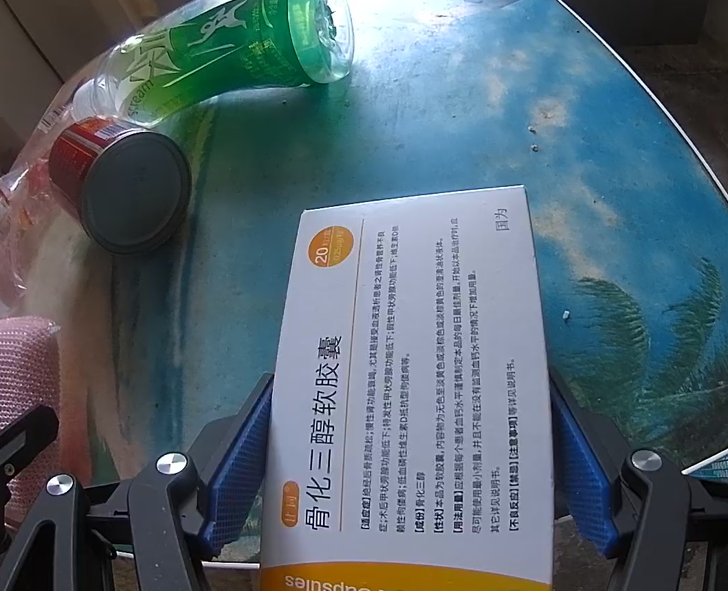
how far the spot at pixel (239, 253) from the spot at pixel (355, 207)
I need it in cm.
Approx. 8.8 cm.
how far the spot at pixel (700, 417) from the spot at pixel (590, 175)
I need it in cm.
Approx. 11.0 cm.
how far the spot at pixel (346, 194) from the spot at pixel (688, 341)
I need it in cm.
Approx. 15.6 cm.
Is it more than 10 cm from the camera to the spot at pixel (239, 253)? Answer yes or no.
Yes.
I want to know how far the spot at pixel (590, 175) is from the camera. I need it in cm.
Approx. 15.8 cm.
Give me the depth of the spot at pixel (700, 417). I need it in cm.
Approx. 10.6 cm.
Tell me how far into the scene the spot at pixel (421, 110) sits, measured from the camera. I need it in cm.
Approx. 20.1 cm.
